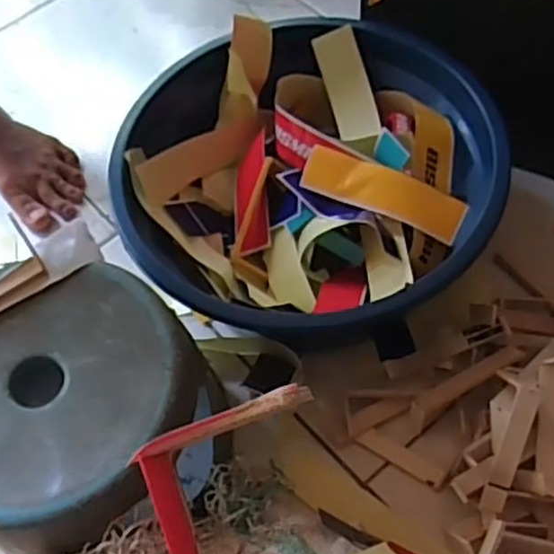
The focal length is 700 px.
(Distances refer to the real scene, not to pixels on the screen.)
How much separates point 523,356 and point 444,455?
11.6 cm

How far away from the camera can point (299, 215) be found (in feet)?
2.282

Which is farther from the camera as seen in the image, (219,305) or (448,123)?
(448,123)

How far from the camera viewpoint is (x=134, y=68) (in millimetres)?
972

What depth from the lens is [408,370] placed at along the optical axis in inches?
25.87

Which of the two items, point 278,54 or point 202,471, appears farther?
point 278,54

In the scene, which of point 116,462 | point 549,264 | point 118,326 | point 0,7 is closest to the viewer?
point 116,462

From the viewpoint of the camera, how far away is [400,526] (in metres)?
0.607

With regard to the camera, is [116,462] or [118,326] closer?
[116,462]

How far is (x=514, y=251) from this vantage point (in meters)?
0.734

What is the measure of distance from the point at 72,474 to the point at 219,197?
36.0cm

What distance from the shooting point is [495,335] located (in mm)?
632

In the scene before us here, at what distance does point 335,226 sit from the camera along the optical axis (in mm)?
649

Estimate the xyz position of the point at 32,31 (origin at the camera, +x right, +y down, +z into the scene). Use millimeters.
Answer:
(-319, -314, 993)

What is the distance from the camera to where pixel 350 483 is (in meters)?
0.630

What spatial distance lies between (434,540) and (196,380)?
26.0 centimetres

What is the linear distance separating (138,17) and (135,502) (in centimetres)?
71.1

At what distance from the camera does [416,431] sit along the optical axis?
2.093 ft

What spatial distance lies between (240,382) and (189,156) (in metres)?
0.237

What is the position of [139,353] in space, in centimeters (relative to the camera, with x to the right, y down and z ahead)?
(-10.4, 6.0, 53.5)

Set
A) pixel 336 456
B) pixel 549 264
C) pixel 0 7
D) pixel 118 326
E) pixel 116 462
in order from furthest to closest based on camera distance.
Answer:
1. pixel 0 7
2. pixel 549 264
3. pixel 336 456
4. pixel 118 326
5. pixel 116 462

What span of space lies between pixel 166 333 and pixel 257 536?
0.594 ft

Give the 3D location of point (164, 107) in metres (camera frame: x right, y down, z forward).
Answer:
(-0.109, -0.162, 0.725)
